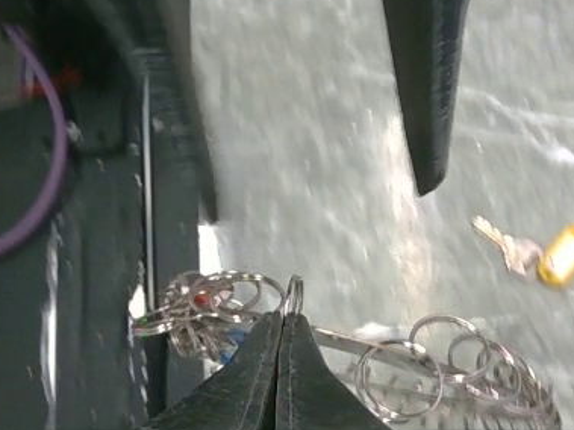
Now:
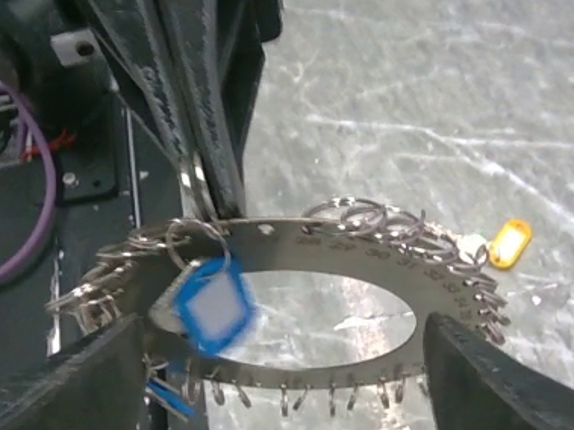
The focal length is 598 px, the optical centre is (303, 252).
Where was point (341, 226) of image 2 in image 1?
moved
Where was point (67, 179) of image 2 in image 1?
[69, 126]
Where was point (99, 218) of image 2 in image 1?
[102, 179]
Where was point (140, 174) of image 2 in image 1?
[153, 127]
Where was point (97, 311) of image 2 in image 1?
moved
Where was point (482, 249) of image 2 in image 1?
[532, 257]
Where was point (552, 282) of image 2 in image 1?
out of view
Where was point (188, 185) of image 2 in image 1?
moved
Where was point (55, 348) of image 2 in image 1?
[50, 325]
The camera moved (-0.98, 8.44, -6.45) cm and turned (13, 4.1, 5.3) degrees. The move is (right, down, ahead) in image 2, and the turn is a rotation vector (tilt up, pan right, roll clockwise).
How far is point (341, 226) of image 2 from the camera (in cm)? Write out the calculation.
Same point in image 1: it moved, so can't triangulate
Depth ≈ 15.4 cm
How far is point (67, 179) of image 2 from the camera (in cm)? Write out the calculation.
Same point in image 1: (69, 126)
Lens distortion: small
Without the rotation = (69, 126) rotated by (-13, -4.1, -5.3) degrees = (18, 286)
Parallax in y = 286 − 179 = 107 px
Pixels from centre = 286 − 252 = 34 px
Depth = (focal length × move down − pixels from centre × move ahead) ÷ parallax = (598 × 8.44 − 34 × (-6.45)) ÷ 107 = (5047.12 − (-219.3)) ÷ 107 = 5266.42 ÷ 107 = 49.2 cm
